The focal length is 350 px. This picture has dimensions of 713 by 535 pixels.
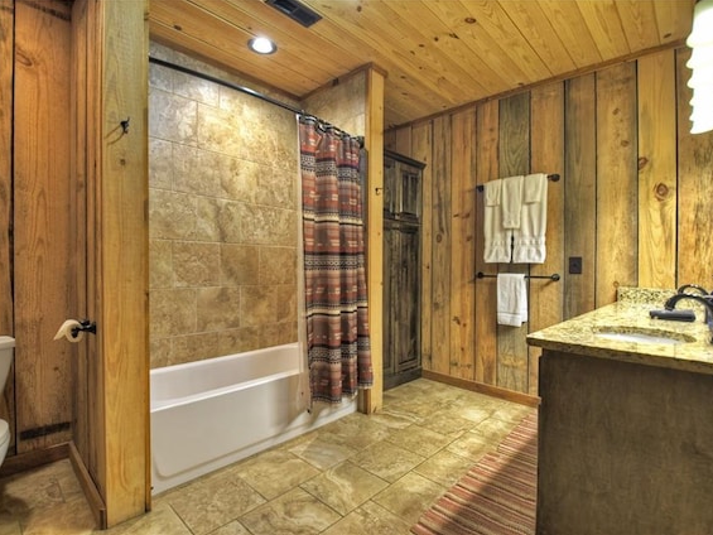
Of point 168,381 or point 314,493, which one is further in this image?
point 168,381

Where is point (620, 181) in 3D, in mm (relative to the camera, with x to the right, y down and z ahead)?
(1727, -566, 2286)

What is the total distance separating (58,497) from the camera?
61.5 inches

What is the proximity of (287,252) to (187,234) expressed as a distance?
2.54ft

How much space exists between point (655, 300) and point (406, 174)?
197 centimetres

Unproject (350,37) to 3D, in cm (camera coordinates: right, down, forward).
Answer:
(-4, -140, 213)

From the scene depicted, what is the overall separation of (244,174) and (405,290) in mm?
1624

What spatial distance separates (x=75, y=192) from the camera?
184 cm

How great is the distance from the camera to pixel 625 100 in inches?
89.1

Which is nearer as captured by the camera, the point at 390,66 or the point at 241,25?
the point at 241,25

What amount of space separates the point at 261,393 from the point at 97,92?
5.19 ft

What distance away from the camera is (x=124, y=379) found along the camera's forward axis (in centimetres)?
139

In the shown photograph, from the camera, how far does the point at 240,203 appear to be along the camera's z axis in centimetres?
255

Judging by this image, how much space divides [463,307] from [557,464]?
1937mm

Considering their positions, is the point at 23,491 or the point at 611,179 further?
the point at 611,179

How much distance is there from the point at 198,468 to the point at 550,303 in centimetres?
246

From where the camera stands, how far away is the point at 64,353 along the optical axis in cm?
194

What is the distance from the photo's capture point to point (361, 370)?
91.4 inches

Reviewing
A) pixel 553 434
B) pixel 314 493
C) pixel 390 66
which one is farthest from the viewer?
pixel 390 66

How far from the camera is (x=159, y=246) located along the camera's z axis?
2.19 m

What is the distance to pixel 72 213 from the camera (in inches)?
75.0

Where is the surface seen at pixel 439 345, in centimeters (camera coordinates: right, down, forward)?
(75, 69, 314)

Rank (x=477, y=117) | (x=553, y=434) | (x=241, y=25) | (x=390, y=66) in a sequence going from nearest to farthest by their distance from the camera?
(x=553, y=434) → (x=241, y=25) → (x=390, y=66) → (x=477, y=117)
